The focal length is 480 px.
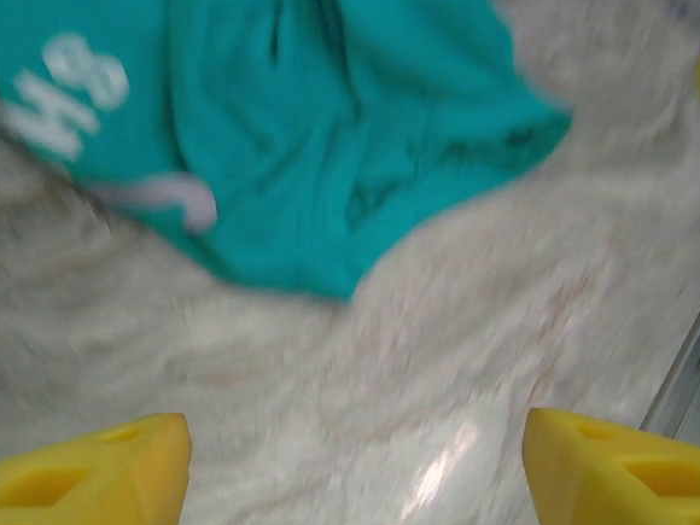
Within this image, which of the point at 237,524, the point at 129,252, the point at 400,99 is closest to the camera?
the point at 237,524

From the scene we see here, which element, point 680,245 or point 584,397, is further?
point 680,245

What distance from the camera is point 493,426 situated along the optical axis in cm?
24.8

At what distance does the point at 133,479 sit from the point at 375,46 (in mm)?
258

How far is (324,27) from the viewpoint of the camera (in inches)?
10.85

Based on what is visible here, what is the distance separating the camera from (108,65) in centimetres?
22.9

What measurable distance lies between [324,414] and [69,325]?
0.12m

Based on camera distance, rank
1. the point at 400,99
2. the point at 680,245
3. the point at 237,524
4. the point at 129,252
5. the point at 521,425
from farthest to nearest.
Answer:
the point at 680,245 → the point at 400,99 → the point at 521,425 → the point at 129,252 → the point at 237,524

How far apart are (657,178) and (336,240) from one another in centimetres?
30.9

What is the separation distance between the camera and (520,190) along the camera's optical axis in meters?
0.32

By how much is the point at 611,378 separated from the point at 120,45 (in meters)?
0.33

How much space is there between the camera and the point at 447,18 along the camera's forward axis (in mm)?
295

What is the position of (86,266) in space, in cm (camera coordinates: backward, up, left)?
(-20.6, -0.2, 11.6)

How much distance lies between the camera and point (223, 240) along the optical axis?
215mm

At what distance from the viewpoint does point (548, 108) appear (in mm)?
316

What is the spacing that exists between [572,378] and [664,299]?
11.5 cm

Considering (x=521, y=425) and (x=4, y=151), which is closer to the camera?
(x=4, y=151)

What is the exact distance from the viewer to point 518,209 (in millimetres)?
315

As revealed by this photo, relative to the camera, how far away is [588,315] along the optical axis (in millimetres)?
301

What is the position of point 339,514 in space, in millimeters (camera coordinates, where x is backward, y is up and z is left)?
(-205, -110, 4)

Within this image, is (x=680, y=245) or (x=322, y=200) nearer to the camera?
(x=322, y=200)

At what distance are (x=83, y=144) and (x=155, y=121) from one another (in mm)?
34

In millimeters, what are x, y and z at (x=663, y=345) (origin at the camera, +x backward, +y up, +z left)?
(-316, -56, -210)
